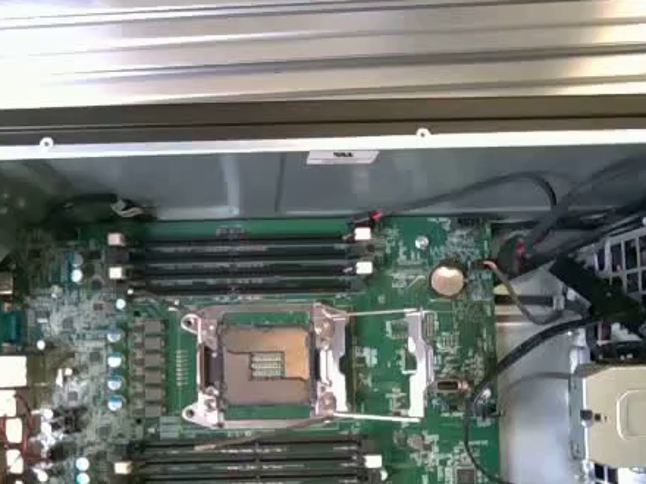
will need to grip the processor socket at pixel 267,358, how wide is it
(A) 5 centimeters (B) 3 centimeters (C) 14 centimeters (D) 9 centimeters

(D)

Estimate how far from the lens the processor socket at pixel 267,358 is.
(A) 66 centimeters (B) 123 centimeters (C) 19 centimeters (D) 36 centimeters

(D)

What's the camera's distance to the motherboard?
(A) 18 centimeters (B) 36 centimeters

(B)

